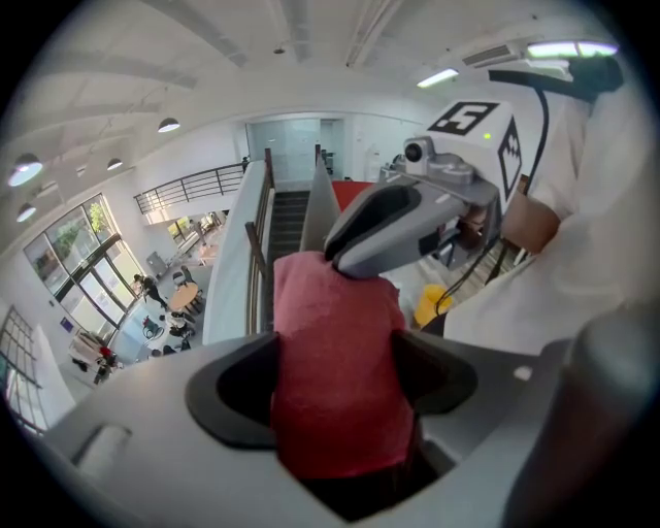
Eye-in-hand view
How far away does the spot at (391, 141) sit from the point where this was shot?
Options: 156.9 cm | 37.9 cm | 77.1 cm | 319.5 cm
319.5 cm

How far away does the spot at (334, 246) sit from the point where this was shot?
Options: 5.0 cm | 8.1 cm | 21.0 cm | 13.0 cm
13.0 cm

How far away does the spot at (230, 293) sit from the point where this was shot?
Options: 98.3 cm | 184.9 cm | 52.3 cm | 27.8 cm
184.9 cm

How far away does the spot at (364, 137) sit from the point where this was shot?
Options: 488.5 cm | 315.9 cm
315.9 cm

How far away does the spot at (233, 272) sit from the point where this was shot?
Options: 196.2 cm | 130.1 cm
196.2 cm

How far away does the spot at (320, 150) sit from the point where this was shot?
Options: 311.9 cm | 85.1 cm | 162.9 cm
311.9 cm

